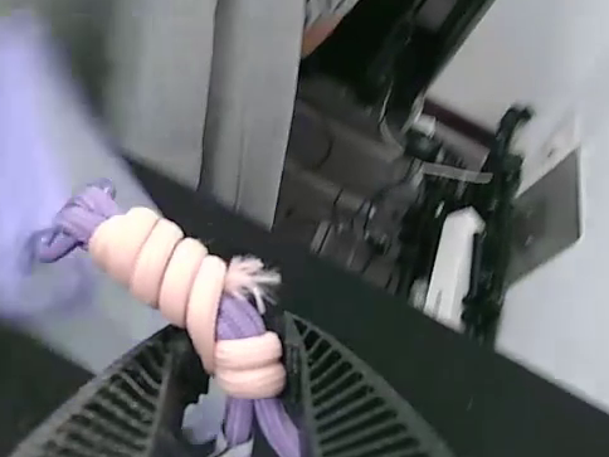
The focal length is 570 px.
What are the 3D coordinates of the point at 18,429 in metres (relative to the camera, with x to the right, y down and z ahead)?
(-0.151, 0.107, 0.293)

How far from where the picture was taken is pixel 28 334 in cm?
32.2

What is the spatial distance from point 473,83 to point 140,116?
1376 mm

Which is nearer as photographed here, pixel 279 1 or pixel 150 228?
pixel 150 228

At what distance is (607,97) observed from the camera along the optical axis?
117.4 cm

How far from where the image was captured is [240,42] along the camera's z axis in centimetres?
51.2

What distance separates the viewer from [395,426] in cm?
9.4

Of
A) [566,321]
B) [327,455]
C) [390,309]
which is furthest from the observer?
[566,321]

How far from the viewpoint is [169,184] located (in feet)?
1.338

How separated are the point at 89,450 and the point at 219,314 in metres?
0.042

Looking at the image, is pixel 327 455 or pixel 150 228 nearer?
pixel 327 455

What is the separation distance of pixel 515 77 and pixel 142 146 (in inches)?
52.08

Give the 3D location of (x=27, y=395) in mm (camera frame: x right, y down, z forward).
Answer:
(-151, 91, 303)

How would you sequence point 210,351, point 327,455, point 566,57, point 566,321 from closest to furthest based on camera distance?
point 327,455, point 210,351, point 566,321, point 566,57

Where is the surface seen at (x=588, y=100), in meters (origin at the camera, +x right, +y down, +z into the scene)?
(0.589, -0.267, 1.238)

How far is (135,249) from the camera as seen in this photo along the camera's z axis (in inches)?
4.80

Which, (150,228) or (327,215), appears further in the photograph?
(327,215)

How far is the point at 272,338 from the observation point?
0.120 metres

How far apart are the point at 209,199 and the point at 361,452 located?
1.107 feet

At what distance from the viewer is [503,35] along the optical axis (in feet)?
4.996

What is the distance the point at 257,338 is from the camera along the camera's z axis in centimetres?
12.0

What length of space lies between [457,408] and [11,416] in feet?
0.891

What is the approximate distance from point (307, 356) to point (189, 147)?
41.6 cm
